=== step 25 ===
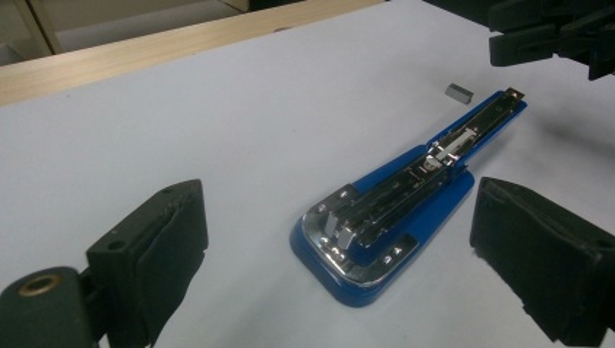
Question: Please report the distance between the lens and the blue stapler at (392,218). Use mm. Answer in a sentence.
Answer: The distance from the camera to the blue stapler at (392,218) comes out to 166 mm.

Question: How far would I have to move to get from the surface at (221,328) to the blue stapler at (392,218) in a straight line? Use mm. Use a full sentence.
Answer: The distance separating the surface at (221,328) and the blue stapler at (392,218) is roughly 99 mm.

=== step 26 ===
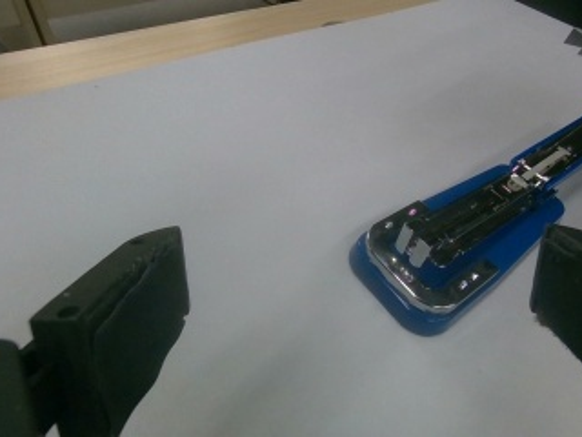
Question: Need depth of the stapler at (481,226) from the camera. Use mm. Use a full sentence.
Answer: The stapler at (481,226) lies at roughly 178 mm from the camera.

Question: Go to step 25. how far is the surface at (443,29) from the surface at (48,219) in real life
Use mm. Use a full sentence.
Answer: The estimated distance from the surface at (443,29) to the surface at (48,219) is 479 mm.

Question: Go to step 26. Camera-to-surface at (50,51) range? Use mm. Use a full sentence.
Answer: The camera sees the surface at (50,51) at a depth of 334 mm.

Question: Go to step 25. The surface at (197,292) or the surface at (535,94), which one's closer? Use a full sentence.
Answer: Measured from the camera, the closer of the surface at (535,94) and the surface at (197,292) is the surface at (197,292).

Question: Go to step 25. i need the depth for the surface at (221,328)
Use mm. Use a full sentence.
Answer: The z-distance from the camera to the surface at (221,328) is 143 mm.

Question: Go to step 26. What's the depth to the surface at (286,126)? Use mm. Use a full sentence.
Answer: The distance from the camera to the surface at (286,126) is 262 mm.

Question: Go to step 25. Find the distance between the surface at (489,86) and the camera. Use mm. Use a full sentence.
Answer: In camera coordinates, the surface at (489,86) has a depth of 339 mm.

